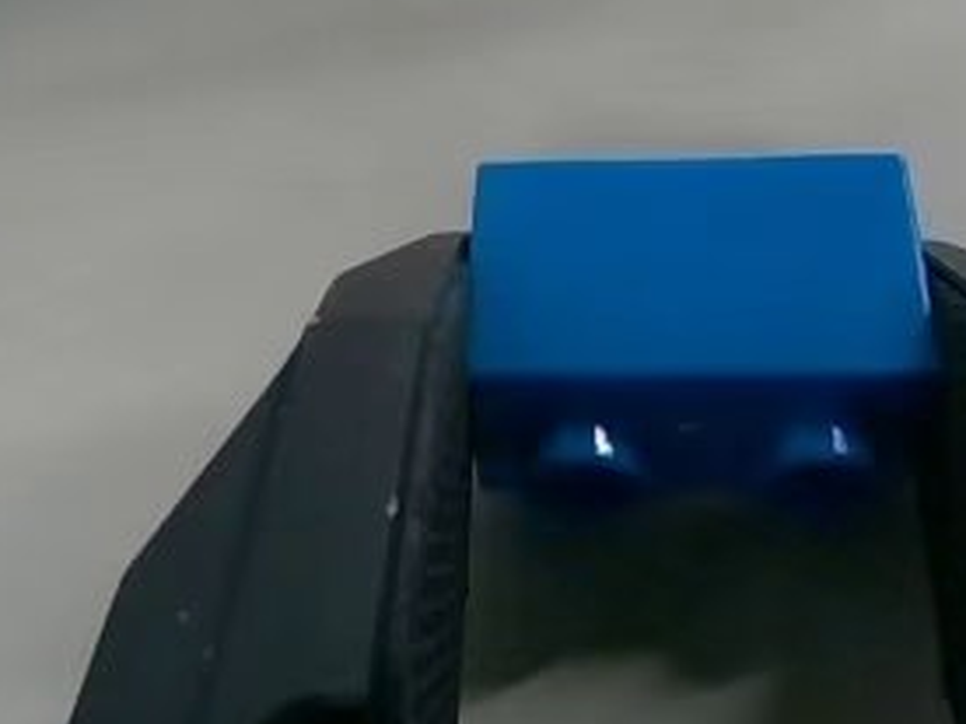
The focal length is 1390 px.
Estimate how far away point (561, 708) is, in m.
0.09
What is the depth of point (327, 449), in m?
0.07
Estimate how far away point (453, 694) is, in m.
0.09
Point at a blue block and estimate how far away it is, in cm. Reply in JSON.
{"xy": [691, 327], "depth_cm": 9.1}
